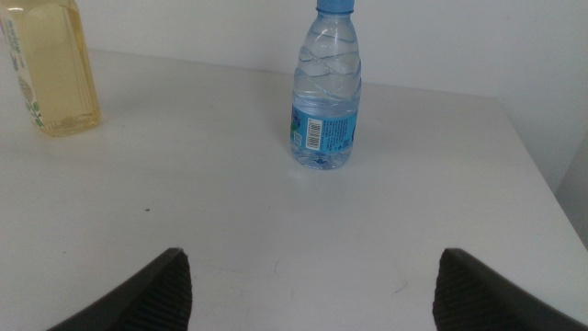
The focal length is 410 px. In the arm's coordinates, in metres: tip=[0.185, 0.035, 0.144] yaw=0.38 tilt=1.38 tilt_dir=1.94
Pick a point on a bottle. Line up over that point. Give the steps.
Bottle: pixel (39, 22)
Going straight down, the gripper lands: below the picture
Gap right in the picture ≈ -0.237 m
Gap up in the picture ≈ 0.301 m
Picture right, in the arm's axes = (cos(yaw), sin(yaw)) = (cos(0.38), sin(0.38)) = (0.929, 0.371)
Picture up, in the arm's axes = (-sin(yaw), cos(yaw)) = (-0.371, 0.929)
Move = gap right × picture right + gap up × picture up = -0.237 × (0.929, 0.371) + 0.301 × (-0.371, 0.929) = (-0.332, 0.192) m
Goal = tip + move = (0.185, 0.035) + (-0.332, 0.192) = (-0.147, 0.227) m
Length of the move = √((-0.332)² + 0.192²) = 0.384 m
Lined up to begin with (within 0.02 m)? 0.384 ≥ 0.02, so no
